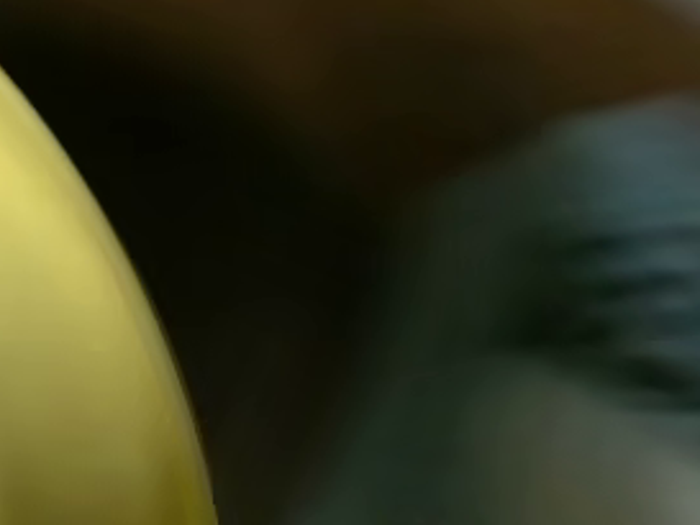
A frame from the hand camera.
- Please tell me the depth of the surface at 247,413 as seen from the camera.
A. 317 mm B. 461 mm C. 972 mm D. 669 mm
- A.
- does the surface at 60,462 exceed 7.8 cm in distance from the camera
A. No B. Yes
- B.
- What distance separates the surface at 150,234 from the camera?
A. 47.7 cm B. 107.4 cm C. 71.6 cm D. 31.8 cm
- D.
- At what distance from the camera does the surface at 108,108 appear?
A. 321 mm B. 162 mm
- A.
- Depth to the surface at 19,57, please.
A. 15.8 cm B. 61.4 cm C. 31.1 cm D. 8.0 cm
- C.
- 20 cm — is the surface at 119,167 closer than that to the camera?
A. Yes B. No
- B.
